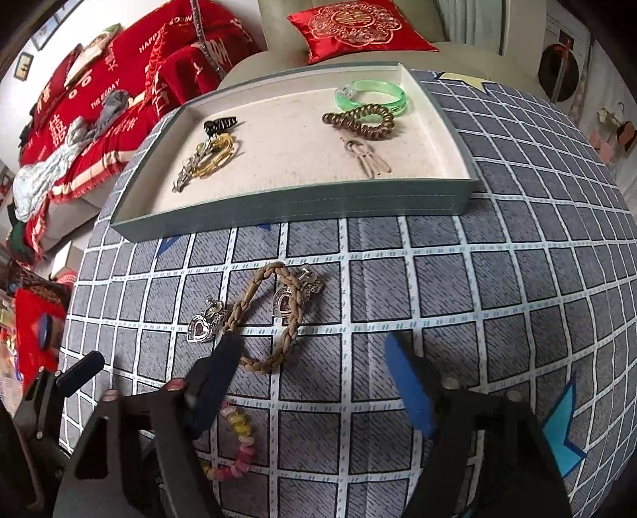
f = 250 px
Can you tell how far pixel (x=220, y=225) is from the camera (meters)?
It's about 0.168 m away.
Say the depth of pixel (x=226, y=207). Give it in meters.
It's 0.146 m away.
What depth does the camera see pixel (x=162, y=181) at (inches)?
I'd estimate 8.6 in.
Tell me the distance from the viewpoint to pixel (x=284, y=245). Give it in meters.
Roughly 0.158 m from the viewpoint.
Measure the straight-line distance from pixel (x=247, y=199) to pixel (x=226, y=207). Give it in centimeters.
They're about 1.7 cm apart.
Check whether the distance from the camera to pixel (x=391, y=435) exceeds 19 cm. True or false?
false
